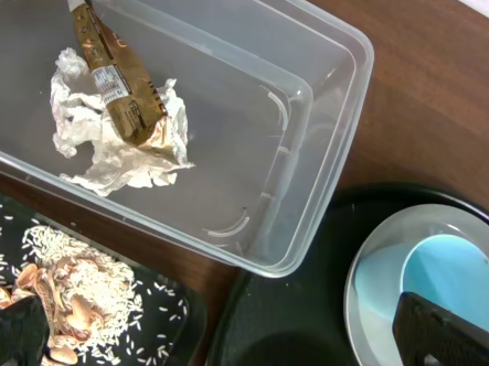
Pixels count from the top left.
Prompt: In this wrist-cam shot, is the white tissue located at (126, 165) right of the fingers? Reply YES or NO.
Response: NO

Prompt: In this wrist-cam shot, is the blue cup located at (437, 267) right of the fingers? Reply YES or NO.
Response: YES

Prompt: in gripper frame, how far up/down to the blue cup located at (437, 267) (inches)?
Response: down 4.4in

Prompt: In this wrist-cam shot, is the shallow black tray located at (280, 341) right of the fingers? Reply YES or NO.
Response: YES

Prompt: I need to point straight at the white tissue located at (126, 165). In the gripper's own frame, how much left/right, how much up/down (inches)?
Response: left 2.8in, then down 1.2in

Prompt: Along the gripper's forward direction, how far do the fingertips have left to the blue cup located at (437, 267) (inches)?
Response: 6.2in

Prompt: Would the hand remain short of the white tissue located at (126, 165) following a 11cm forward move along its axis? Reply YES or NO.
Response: YES

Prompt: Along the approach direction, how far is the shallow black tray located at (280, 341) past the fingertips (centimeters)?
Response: 14.7cm

